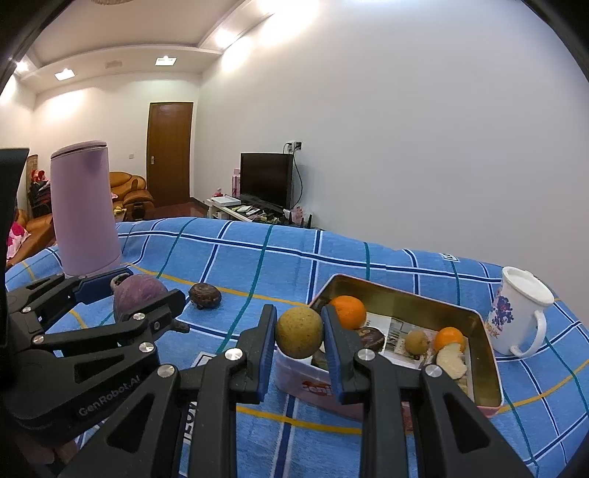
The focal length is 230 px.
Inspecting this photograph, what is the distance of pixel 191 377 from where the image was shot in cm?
6.5

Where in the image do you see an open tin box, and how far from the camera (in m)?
(405,305), 0.250 m

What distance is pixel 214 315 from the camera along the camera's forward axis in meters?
0.252

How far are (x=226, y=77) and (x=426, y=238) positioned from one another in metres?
3.322

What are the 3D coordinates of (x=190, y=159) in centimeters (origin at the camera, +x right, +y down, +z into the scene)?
(-213.0, -187.7, 385.9)

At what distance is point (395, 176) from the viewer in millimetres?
1190

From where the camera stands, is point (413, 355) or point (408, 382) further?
point (413, 355)

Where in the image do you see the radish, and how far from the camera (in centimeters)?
[138,294], 11.9 centimeters

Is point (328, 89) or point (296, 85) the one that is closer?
point (328, 89)

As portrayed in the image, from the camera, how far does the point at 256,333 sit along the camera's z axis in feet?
0.305

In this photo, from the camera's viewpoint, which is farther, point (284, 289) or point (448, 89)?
point (448, 89)

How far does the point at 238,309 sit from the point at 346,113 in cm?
152.6

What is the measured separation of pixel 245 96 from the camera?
215.7cm

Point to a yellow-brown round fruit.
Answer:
[299,332]

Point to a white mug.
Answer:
(519, 313)

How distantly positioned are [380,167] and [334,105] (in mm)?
609

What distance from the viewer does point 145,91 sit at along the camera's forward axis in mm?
2646

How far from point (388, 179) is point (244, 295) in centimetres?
122.4

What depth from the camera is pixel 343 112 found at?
4.367 feet

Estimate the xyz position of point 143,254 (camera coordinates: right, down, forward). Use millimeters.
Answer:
(-281, 2, 346)

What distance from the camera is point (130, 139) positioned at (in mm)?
2882
